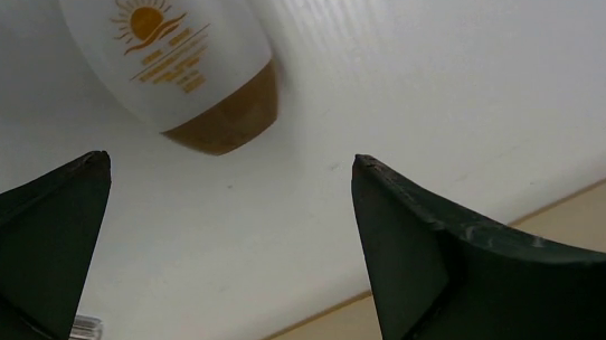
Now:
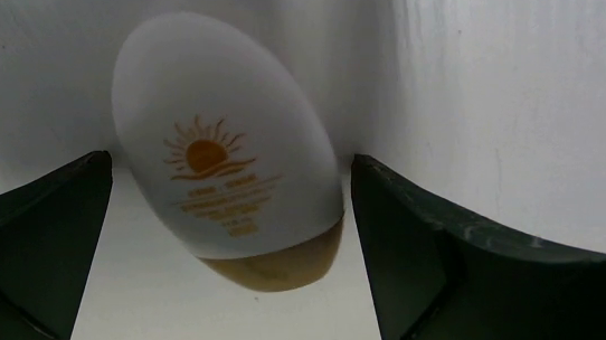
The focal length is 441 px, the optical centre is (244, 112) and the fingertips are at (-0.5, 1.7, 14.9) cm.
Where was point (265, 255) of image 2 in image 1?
[218, 105]
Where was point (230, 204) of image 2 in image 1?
[177, 61]
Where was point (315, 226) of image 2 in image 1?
[253, 62]
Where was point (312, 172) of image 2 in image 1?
[232, 13]
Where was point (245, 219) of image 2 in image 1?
[193, 73]
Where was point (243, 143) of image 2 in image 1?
[172, 2]
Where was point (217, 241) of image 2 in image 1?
[175, 104]
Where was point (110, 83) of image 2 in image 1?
out of view
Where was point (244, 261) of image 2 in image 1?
[201, 117]
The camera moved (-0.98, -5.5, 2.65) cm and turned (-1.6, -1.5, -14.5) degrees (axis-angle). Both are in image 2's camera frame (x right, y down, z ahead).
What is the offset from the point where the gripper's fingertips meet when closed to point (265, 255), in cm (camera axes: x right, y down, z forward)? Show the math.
Match in image 1: (218, 105)
Lens distortion: small
With the camera's turn undone = (218, 105) rotated by (1.6, 1.5, 14.5) degrees = (234, 88)
Disparity in y = 88 - 255 = -167 px
Pixels from centre = 88 - 112 = -24 px
Depth = (focal length · move down - pixels from centre · move ahead) / disparity = (441 · (-5.5) - (-24) · 2.65) / (-167) = (-2425.5 - (-63.6)) / (-167) = -2361.9 / (-167) = 14.1 cm
Right of the camera = (x - centre x) · depth / focal length = (265 - 244) · 14.1 / 441 = 0.7 cm
Down from the camera = (y - centre y) · depth / focal length = (255 - 112) · 14.1 / 441 = 4.6 cm
Offset = (right, down, depth) - fingertips = (0.7, 4.6, 14.1) - (-0.5, 1.7, 14.9) = (1.2, 2.9, -0.8) cm
Is that point where the fingertips would close? maybe
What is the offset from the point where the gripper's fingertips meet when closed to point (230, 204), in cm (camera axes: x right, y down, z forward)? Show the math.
Match in image 1: (177, 61)
Lens distortion: small
With the camera's turn undone = (177, 61) rotated by (1.6, 1.5, 14.5) degrees = (205, 35)
Disparity in y = 35 - 204 = -169 px
Pixels from centre = 35 - 112 = -77 px
Depth = (focal length · move down - pixels from centre · move ahead) / disparity = (441 · (-5.5) - (-77) · 2.65) / (-169) = (-2425.5 - (-204.05)) / (-169) = -2221.45 / (-169) = 13.1 cm
Right of the camera = (x - centre x) · depth / focal length = (230 - 244) · 13.1 / 441 = -0.4 cm
Down from the camera = (y - centre y) · depth / focal length = (204 - 112) · 13.1 / 441 = 2.7 cm
Offset = (right, down, depth) - fingertips = (-0.4, 2.7, 13.1) - (-0.5, 1.7, 14.9) = (0.1, 1.0, -1.8) cm
Is that point where the fingertips would close? yes
